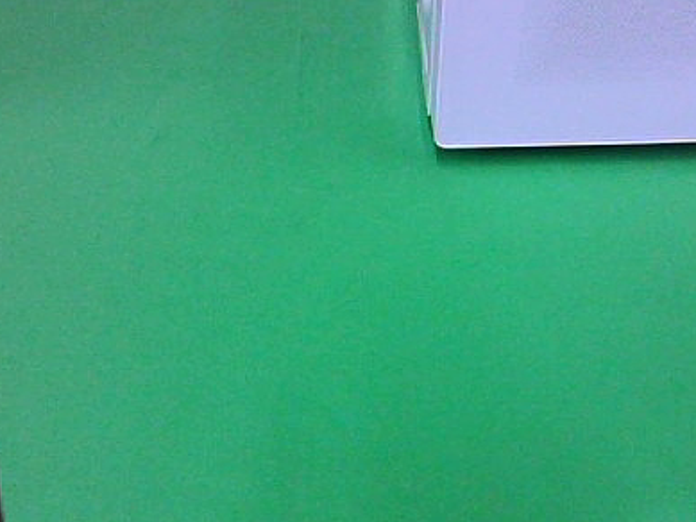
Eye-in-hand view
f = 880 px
The surface at <580, 220> and the surface at <222, 185>: distance, in cm?
Answer:
around 22 centimetres
In this photo, does the surface at <587, 303> lie less than 59 centimetres from the point the shot was taken from? Answer yes or no.
Answer:
yes
Work out which of the surface at <271, 40> and the surface at <580, 220> is closer to the camera.
Answer:
the surface at <580, 220>
How far apart are the surface at <271, 40> and the surface at <587, 303> in real space, point to point, in cm?
Answer:
around 32 centimetres
If I'm looking through this camera, how far away is the surface at <222, 185>, in cm?
Answer:
around 55 centimetres
From the camera's point of view, which is nearer: the surface at <501, 43> or the surface at <108, 67>?
Answer:
the surface at <501, 43>
